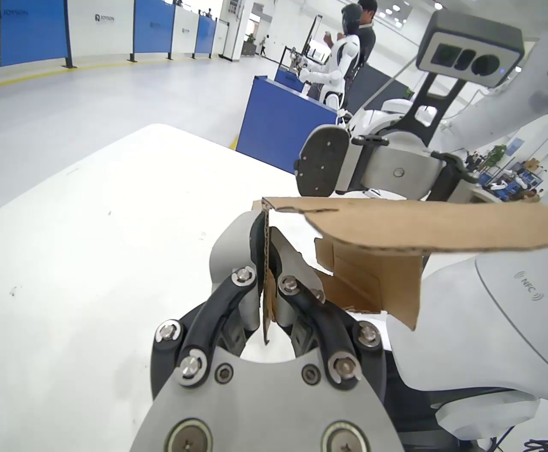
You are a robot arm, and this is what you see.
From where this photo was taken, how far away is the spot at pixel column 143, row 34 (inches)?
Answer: about 127.6 in
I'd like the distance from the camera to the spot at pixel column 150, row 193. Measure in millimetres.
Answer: about 428 mm
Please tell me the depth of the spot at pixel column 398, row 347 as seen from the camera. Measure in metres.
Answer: about 0.351 m
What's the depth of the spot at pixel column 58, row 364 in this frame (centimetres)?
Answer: about 20.1 cm
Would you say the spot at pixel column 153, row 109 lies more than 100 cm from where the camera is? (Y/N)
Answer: Y
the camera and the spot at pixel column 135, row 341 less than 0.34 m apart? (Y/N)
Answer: Y
